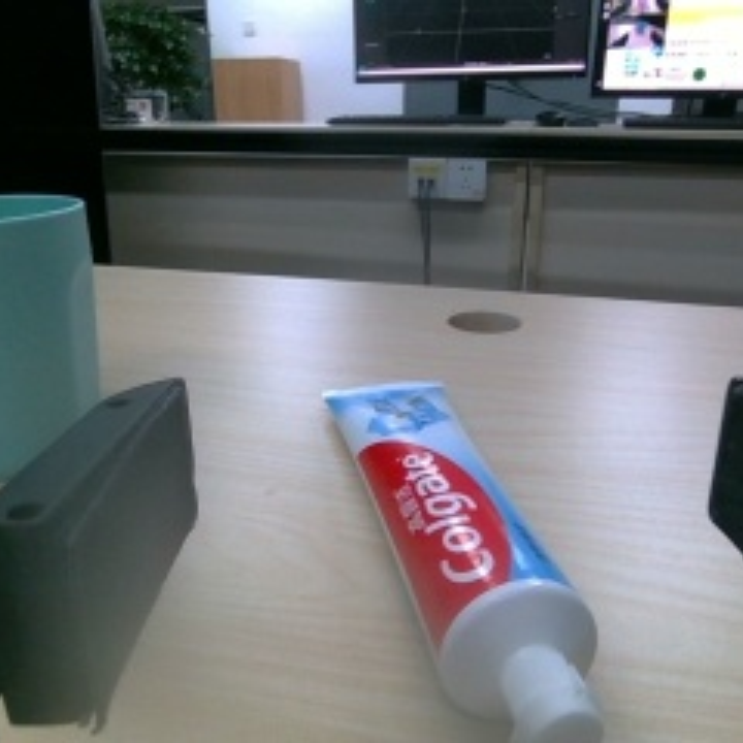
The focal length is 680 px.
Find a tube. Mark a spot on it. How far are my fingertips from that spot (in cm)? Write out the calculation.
Where the fingertips would meet: at (448, 409), depth ≈ 11.2 cm
Tube: at (499, 602), depth ≈ 14.7 cm
Forward = object depth − fingertip depth = 14.7 − 11.2 = 3.5 cm
Right of the fingertips ≈ 1.4 cm
Down from the fingertips ≈ 4.4 cm
Total distance = √(forward² + right² + down²) = √(3.5² + 1.4² + 4.4²) = 5.8 cm
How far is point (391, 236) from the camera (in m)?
1.497
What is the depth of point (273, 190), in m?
1.518
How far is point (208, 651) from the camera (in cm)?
18.0
